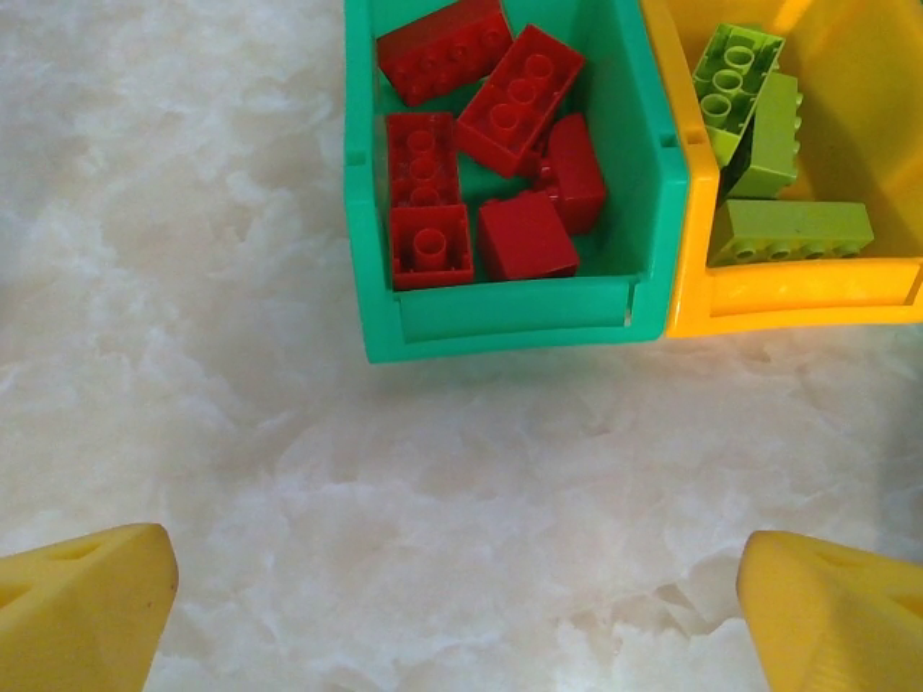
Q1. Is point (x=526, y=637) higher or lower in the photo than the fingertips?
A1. lower

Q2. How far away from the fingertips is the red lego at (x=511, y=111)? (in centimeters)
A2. 21.0

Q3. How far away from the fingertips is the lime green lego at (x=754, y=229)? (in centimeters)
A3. 21.8

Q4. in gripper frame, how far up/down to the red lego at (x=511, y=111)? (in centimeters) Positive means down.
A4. -5.7

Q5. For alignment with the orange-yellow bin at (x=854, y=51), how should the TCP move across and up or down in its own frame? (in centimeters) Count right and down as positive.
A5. (18.5, -8.3)

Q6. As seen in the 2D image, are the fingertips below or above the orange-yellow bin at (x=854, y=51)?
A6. below

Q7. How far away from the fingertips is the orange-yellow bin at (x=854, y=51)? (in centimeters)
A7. 30.6

